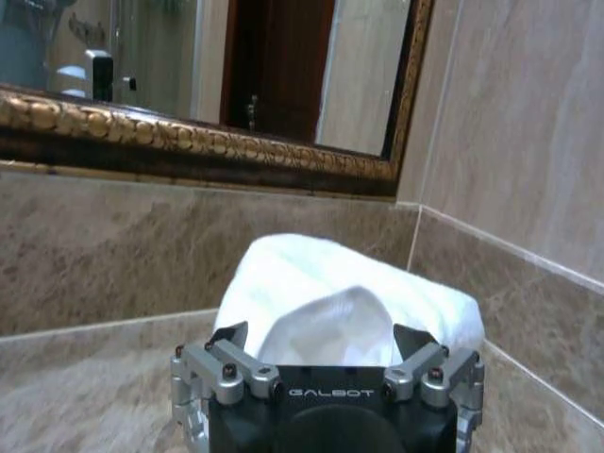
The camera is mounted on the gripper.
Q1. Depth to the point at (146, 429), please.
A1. 24.2 cm

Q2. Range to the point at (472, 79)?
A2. 51.2 cm

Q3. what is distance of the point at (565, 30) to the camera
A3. 41.5 cm

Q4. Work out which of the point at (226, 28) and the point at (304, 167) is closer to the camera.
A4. The point at (304, 167)

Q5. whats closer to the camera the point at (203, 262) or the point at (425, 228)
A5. The point at (203, 262)

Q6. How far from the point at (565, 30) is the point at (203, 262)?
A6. 53.1 cm

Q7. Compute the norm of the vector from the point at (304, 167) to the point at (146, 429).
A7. 27.6 cm

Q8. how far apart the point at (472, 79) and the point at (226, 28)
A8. 113.3 cm

